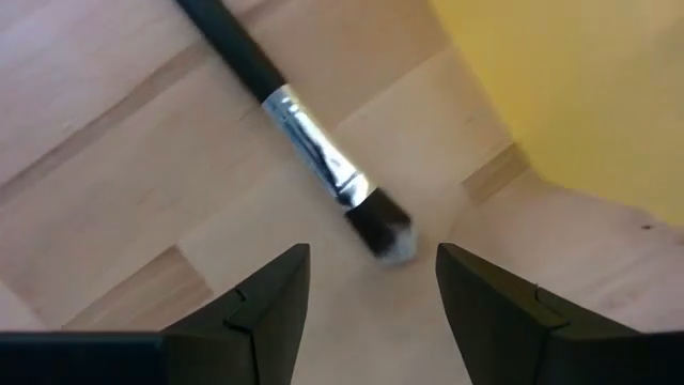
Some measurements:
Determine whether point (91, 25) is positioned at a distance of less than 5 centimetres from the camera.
no

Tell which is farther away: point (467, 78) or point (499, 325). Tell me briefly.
Point (467, 78), by depth.

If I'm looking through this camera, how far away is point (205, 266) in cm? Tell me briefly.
Roughly 12.5 centimetres from the viewpoint.

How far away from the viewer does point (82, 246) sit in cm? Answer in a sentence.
It's roughly 12.1 centimetres from the lens.

